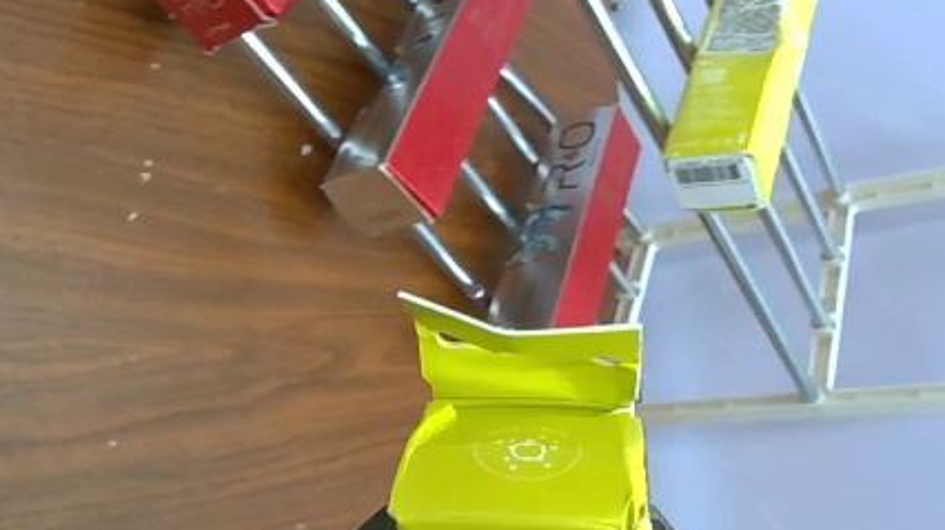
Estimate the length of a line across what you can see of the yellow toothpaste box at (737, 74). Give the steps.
Physical size: about 4.9 cm
Opposite edges: (695, 63), (795, 91)
Size in pixels = sqrt((795 - 695)^2 + (91 - 63)^2) = 104 px
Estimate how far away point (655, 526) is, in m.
0.126
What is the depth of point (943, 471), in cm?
67.5
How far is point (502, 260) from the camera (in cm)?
58.5
